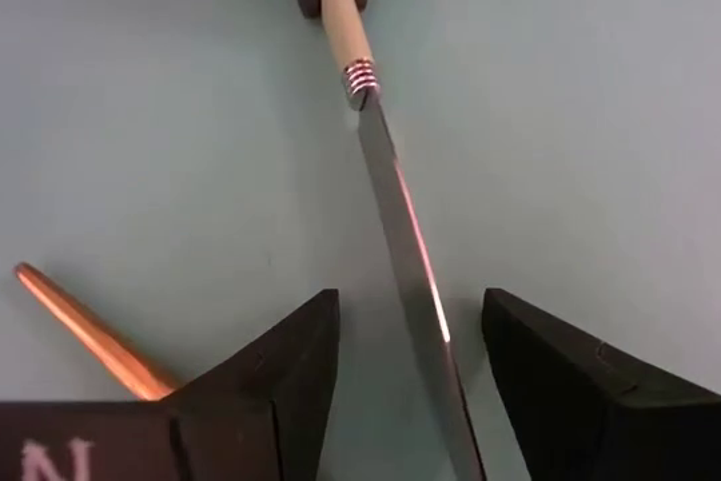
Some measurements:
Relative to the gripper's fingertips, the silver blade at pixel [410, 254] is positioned 3 millimeters to the left, 14 millimeters up and 4 millimeters forward.
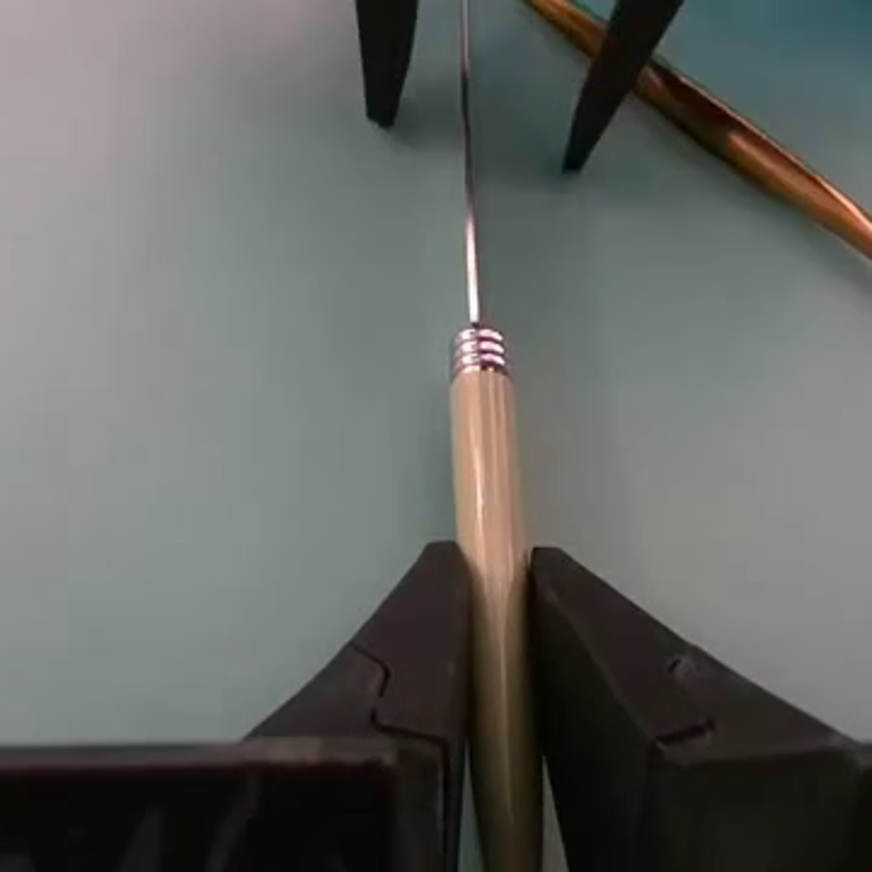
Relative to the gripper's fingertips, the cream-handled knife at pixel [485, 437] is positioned 1 millimeter to the left, 18 millimeters up and 9 millimeters forward.
